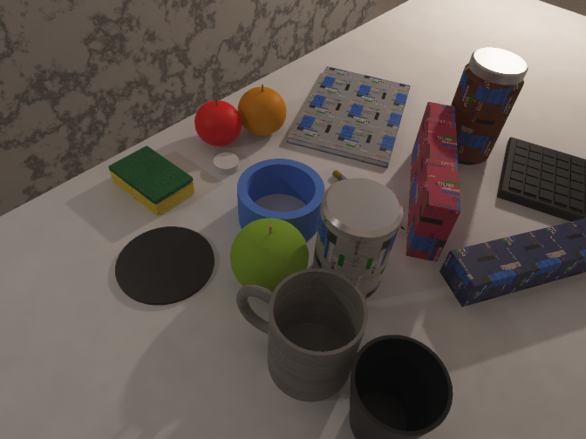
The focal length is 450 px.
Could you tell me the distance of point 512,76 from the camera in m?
0.517

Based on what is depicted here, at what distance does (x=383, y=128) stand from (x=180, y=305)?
0.382 m

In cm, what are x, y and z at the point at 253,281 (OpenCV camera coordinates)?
(-3.7, 5.8, 42.0)

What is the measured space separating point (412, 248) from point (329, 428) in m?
0.210

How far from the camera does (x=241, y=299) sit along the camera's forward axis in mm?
389

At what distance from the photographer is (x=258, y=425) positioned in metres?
0.375

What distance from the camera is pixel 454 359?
42.3 cm

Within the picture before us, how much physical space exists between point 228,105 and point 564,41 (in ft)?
2.484

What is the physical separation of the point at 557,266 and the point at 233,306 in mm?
339

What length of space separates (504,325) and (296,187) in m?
0.274

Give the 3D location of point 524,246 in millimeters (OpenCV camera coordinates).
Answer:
(247, 29, 472)

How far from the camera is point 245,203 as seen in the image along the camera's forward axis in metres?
0.479

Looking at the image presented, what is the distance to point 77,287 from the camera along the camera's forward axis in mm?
455

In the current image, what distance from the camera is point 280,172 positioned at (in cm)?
53.3

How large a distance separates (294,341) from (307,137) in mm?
306

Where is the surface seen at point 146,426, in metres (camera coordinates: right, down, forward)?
(-0.118, 0.167, 0.371)

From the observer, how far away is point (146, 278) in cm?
46.2

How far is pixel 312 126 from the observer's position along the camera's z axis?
2.107 feet
